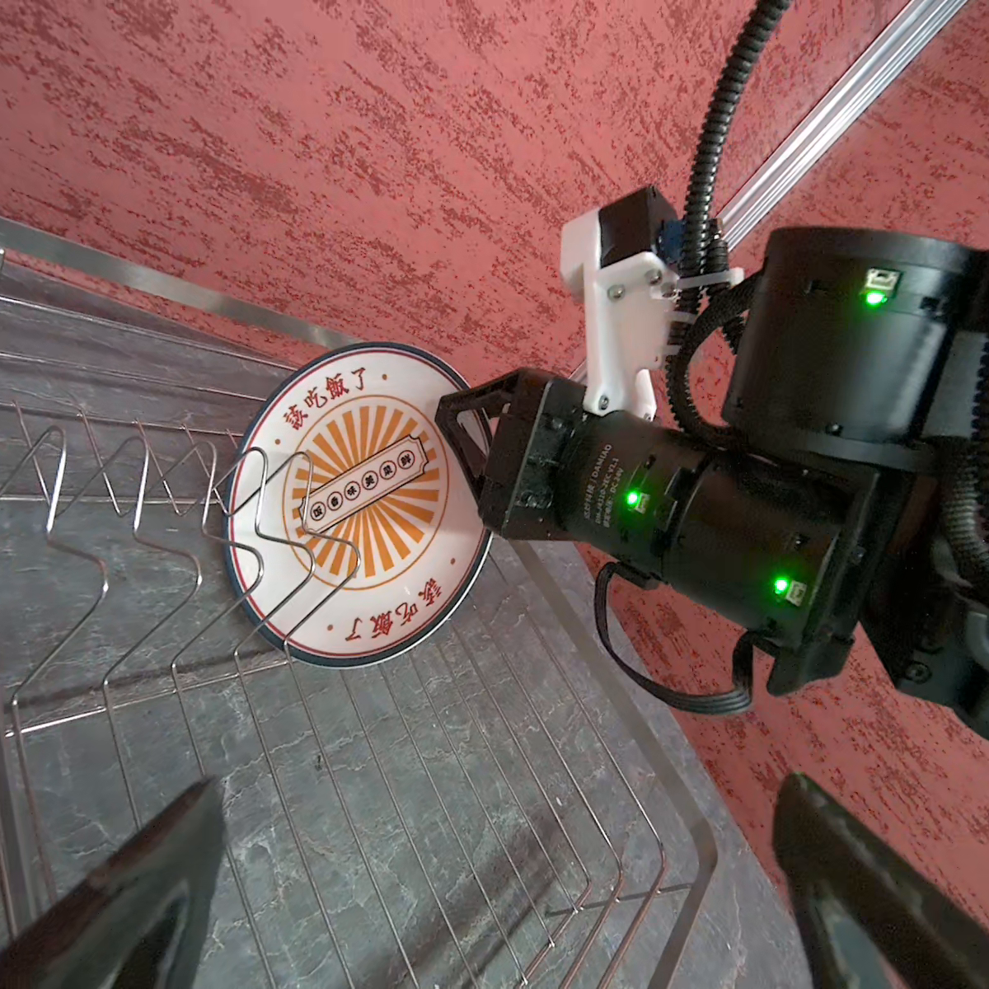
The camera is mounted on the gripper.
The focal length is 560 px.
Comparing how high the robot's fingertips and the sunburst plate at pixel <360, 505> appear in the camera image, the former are lower.
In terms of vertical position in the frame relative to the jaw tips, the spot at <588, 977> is further down.
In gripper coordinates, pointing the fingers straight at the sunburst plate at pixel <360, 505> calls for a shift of 7.8 cm left and 6.7 cm down.
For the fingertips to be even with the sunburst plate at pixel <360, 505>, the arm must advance 23.1 cm.
